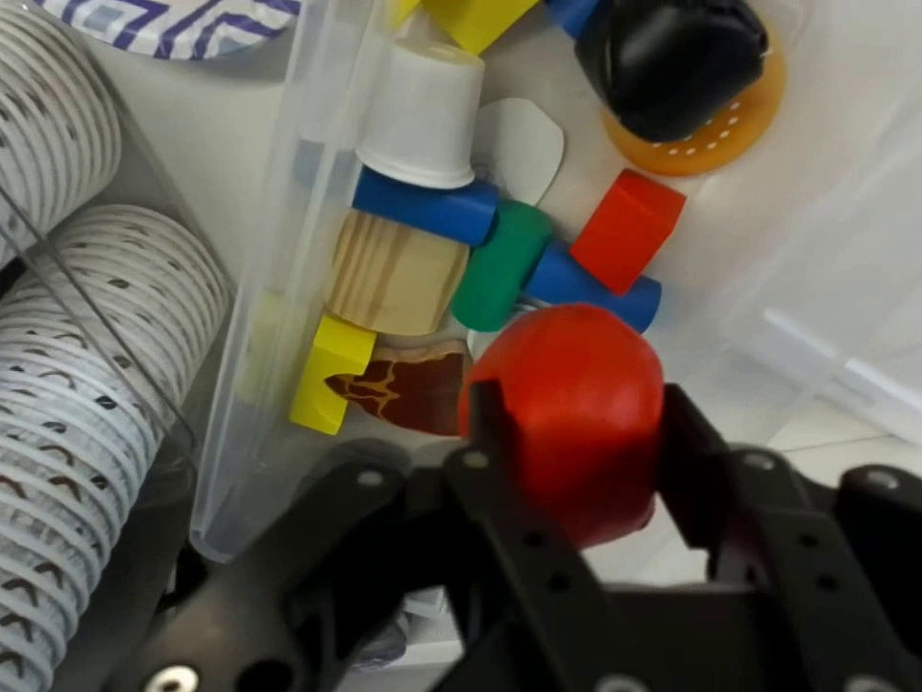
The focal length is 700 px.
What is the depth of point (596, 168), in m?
0.317
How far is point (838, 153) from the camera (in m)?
0.304
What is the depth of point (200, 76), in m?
0.309
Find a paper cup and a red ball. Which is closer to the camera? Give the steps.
Paper cup: pixel (418, 137), depth ≈ 27.2 cm
Red ball: pixel (575, 368), depth ≈ 15.3 cm
Comparison: 15.3 < 27.2
Answer: red ball
